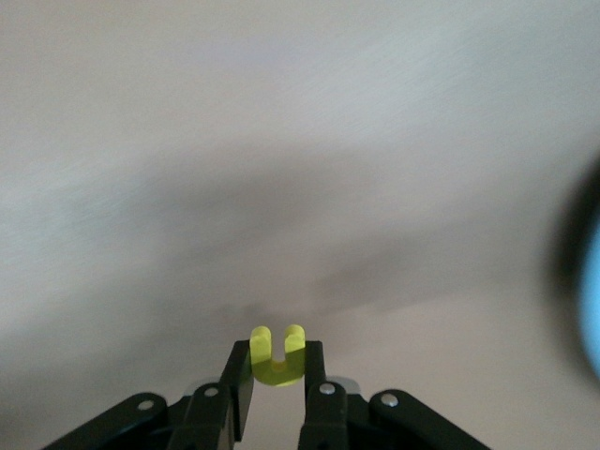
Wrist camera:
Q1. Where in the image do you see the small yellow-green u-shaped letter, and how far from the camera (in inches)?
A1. (275, 365), 6.0 inches

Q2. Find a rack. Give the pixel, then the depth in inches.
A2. I can't answer that: there isn't a rack in the photo.

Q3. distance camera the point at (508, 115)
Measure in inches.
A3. 7.2 inches

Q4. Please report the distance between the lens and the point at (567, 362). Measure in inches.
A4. 8.4 inches

